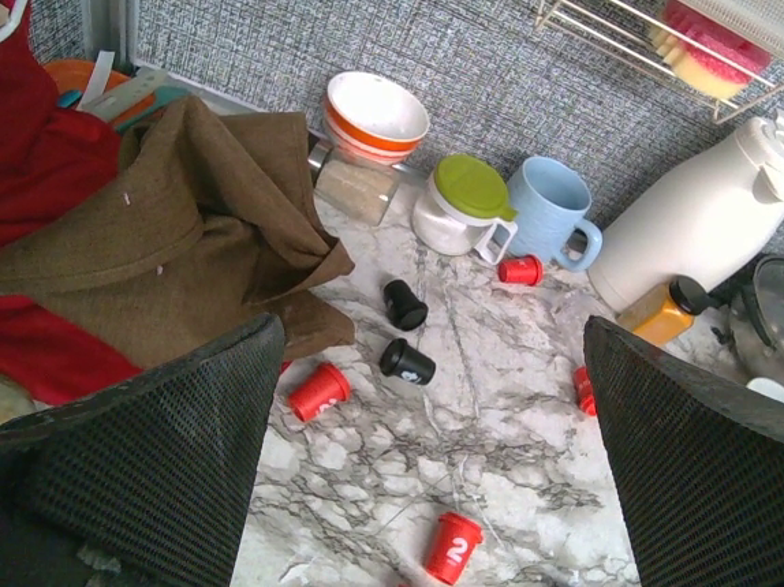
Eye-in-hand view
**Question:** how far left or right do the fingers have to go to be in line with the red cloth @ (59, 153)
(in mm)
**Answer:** left by 309 mm

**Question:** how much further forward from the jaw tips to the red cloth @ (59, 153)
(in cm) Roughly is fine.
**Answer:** 27 cm

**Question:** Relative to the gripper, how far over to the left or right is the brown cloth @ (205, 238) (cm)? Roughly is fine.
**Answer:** left by 17 cm

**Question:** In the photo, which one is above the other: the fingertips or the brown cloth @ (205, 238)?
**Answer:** the brown cloth @ (205, 238)

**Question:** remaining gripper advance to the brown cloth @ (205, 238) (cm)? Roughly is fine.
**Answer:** 19 cm

